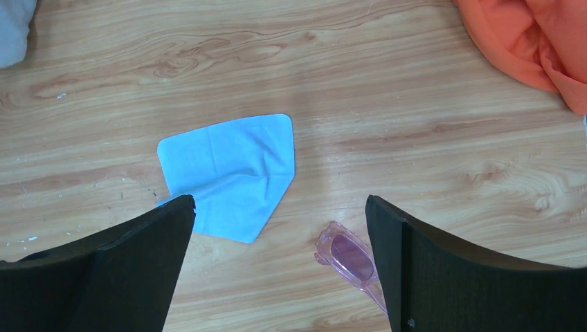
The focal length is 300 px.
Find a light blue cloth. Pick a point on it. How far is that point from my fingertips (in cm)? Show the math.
Where the fingertips would meet: at (278, 203), depth: about 14.9 cm
Light blue cloth: at (227, 160), depth: about 30.2 cm
Ahead = object depth - fingertip depth = 30.2 - 14.9 = 15.3 cm
Right of the fingertips: about -5.8 cm
Down from the fingertips: about -2.3 cm
Straight-line distance = sqrt(ahead^2 + right^2 + down^2) = sqrt(15.3^2 + (-5.8)^2 + (-2.3)^2) = 16.5 cm
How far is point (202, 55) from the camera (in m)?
0.299
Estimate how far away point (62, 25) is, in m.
0.298
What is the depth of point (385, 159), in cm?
30.3
